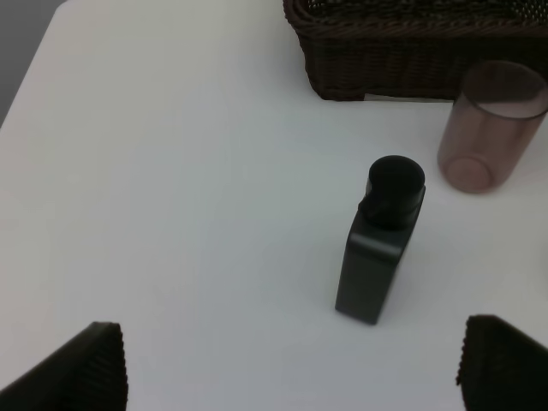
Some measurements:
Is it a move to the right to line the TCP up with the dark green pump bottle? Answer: yes
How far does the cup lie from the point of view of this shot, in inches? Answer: 14.9in
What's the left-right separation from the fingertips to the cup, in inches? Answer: right 6.0in
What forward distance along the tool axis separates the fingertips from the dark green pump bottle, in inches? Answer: 6.5in
